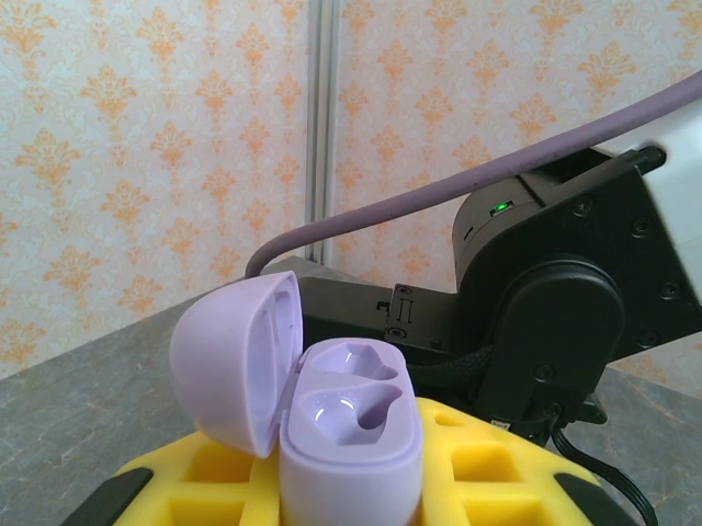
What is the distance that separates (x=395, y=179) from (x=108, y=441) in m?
0.528

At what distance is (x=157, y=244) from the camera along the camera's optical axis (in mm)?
567

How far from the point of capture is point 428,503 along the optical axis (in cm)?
5.5

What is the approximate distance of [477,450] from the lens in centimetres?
6.7

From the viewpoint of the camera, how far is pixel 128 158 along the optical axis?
50.4cm

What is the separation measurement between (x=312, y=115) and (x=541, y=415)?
0.672 meters

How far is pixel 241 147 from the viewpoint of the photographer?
25.06 inches

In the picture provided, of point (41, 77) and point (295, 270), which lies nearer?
point (41, 77)

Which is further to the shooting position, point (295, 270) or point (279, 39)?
point (295, 270)

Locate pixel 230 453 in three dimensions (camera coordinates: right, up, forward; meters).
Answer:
(-0.019, -0.031, 0.069)

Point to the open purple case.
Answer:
[351, 438]

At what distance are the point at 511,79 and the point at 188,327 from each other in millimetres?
612

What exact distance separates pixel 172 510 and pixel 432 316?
0.136m

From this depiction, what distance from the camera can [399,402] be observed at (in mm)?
66

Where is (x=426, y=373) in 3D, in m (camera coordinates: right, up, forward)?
(0.029, -0.039, 0.155)

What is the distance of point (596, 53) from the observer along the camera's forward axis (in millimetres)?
503

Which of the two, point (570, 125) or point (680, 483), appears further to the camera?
point (570, 125)

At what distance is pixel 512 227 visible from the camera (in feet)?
0.422
